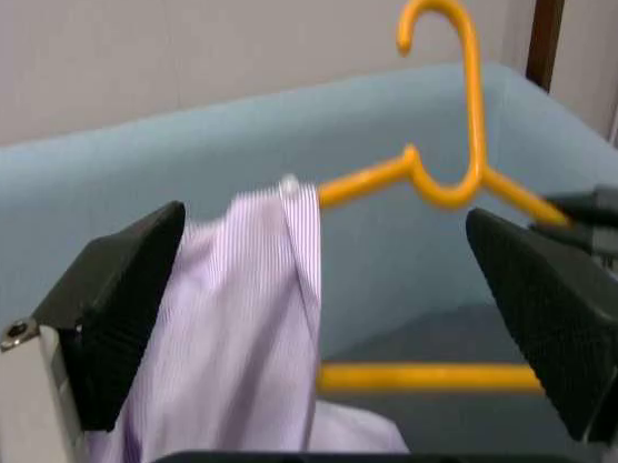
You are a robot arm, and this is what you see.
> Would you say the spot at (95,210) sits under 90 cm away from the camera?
yes
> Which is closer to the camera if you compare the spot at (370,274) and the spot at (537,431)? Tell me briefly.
The closer one is the spot at (537,431).
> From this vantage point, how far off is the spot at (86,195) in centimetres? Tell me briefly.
About 47.5 cm.
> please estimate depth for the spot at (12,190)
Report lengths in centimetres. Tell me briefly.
Roughly 45.0 cm.
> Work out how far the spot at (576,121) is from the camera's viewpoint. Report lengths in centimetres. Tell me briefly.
62.0 cm or so.
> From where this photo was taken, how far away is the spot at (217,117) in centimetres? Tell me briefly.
Maybe 54.5 cm.
